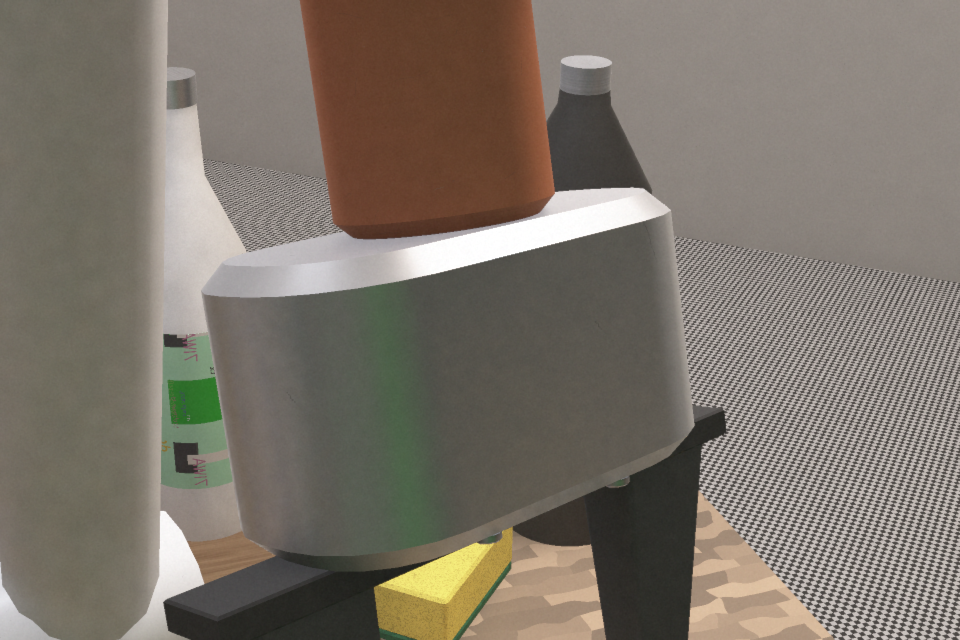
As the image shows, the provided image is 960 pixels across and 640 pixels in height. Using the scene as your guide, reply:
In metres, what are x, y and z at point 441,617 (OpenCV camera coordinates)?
(-0.022, 0.170, 0.791)

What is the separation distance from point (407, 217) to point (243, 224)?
122.46 inches

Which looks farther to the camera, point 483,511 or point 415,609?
point 415,609

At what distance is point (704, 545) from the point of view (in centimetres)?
91.2

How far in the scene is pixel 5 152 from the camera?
407mm

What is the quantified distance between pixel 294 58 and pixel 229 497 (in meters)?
2.72

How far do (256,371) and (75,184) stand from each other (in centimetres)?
21.0

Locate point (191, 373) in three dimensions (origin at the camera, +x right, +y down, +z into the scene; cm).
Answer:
(-17.7, 3.3, 85.4)

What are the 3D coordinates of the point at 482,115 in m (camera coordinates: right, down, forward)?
(0.000, -0.035, 0.236)

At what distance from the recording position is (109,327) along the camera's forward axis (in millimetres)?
451

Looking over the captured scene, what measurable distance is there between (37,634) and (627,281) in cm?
36.3

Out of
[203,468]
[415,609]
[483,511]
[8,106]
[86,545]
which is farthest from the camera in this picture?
[203,468]

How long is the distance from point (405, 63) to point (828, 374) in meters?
2.50

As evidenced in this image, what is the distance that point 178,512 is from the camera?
0.90m

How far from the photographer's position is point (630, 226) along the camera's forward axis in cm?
25.4

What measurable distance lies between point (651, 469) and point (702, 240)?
118.18 inches

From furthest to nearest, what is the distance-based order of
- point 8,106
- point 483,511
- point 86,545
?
point 86,545 > point 8,106 > point 483,511

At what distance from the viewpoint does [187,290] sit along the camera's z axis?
830mm

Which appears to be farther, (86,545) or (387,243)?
(86,545)

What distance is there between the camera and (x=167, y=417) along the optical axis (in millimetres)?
868

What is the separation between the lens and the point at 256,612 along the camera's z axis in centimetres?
22.2

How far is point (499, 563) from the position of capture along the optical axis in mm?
858
